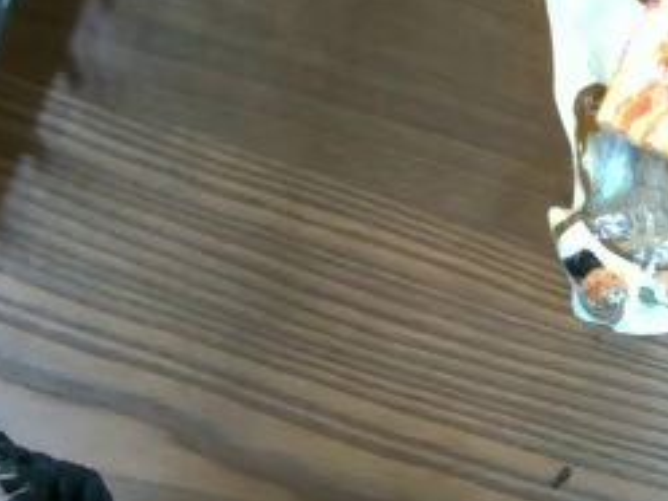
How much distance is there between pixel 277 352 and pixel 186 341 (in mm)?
39

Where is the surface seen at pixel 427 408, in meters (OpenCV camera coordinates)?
(0.046, 0.076, 0.426)

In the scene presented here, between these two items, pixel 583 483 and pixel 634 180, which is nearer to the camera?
pixel 634 180

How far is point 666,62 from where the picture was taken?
1.212ft

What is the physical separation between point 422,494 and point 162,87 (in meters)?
0.223

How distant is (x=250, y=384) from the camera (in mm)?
418

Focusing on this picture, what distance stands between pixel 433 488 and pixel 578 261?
0.131 metres

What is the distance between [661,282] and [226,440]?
216 mm

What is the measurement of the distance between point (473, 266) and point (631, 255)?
0.255ft

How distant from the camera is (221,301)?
414mm

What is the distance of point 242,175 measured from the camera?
412 mm

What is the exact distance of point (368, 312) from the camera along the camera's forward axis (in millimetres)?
420

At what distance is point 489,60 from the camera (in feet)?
1.375

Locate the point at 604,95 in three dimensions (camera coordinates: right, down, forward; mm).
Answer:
(132, -77, 410)

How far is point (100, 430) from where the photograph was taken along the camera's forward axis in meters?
0.413

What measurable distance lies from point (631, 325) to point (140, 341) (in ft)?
0.741

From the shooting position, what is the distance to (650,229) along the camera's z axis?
40.5 centimetres

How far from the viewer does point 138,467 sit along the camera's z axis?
41.5 cm

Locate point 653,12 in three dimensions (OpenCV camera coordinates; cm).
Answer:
(14.2, -10.8, 36.9)
